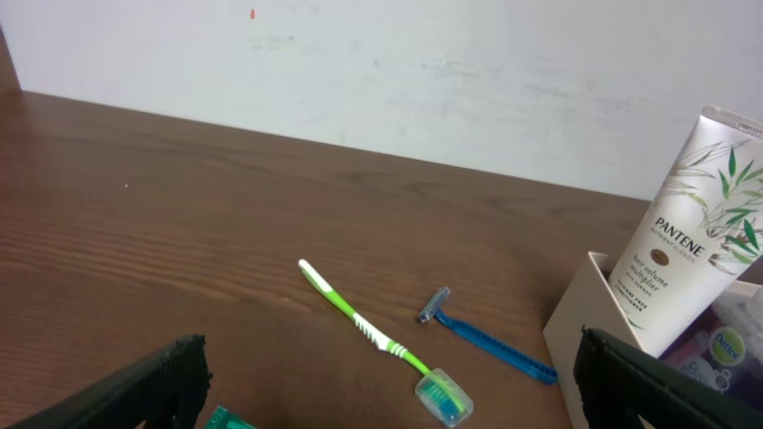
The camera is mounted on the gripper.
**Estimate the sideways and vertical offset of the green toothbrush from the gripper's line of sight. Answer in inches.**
The move is 1.7 inches to the right and 6.1 inches down.

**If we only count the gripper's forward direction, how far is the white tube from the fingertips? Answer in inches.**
Close to 5.0 inches.

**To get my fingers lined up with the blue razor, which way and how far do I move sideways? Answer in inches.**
3.7 inches to the right, more or less.

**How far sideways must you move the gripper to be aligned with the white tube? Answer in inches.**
Best guess: 7.3 inches to the right.

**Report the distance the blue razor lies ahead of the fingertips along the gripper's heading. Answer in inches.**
Roughly 6.4 inches ahead of the tips.

